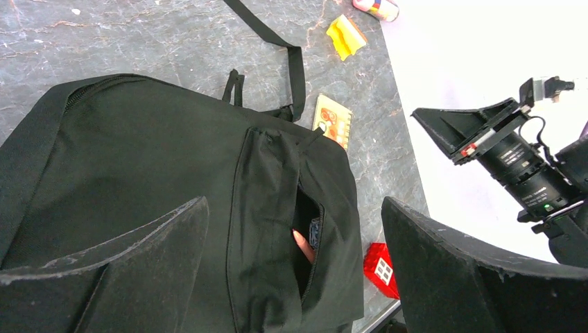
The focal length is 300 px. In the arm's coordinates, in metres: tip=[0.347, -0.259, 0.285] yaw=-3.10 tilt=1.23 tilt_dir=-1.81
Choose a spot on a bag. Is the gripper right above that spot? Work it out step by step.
Bag: pixel (127, 146)
Where the gripper would land: (157, 227)
Offset right in the image ≈ -0.054 m
Offset up in the image ≈ 0.068 m
Image right, in the arm's axes = (cos(yaw), sin(yaw)) = (cos(-3.10), sin(-3.10)) = (-0.999, -0.042)
Image up, in the arm's axes = (-sin(yaw), cos(yaw)) = (0.042, -0.999)
Move = offset right * image right + offset up * image up = -0.054 * (-0.999, -0.042) + 0.068 * (0.042, -0.999) = (0.057, -0.066) m
Target = tip + move = (0.347, -0.259) + (0.057, -0.066) = (0.404, -0.325) m
Length of the move = sqrt(0.057^2 + (-0.066)^2) = 0.087 m
Lined up (within 0.02 m)? 0.087 >= 0.02, so no
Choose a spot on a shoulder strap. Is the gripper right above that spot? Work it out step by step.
Shoulder strap: pixel (256, 24)
Where the gripper would land: (157, 227)
Offset right in the image ≈ 0.116 m
Offset up in the image ≈ 0.332 m
Image right, in the arm's axes = (cos(yaw), sin(yaw)) = (cos(-3.10), sin(-3.10)) = (-0.999, -0.042)
Image up, in the arm's axes = (-sin(yaw), cos(yaw)) = (0.042, -0.999)
Move = offset right * image right + offset up * image up = 0.116 * (-0.999, -0.042) + 0.332 * (0.042, -0.999) = (-0.102, -0.337) m
Target = tip + move = (0.347, -0.259) + (-0.102, -0.337) = (0.245, -0.596) m
Length of the move = sqrt((-0.102)^2 + (-0.337)^2) = 0.352 m
Lined up (within 0.02 m)? 0.352 >= 0.02, so no
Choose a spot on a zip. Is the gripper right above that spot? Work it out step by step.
Zip: pixel (321, 208)
Where the gripper would land: (157, 227)
Offset right in the image ≈ 0.120 m
Offset up in the image ≈ 0.016 m
Image right, in the arm's axes = (cos(yaw), sin(yaw)) = (cos(-3.10), sin(-3.10)) = (-0.999, -0.042)
Image up, in the arm's axes = (-sin(yaw), cos(yaw)) = (0.042, -0.999)
Move = offset right * image right + offset up * image up = 0.120 * (-0.999, -0.042) + 0.016 * (0.042, -0.999) = (-0.119, -0.021) m
Target = tip + move = (0.347, -0.259) + (-0.119, -0.021) = (0.228, -0.280) m
Length of the move = sqrt((-0.119)^2 + (-0.021)^2) = 0.121 m
Lined up (within 0.02 m)? 0.121 >= 0.02, so no
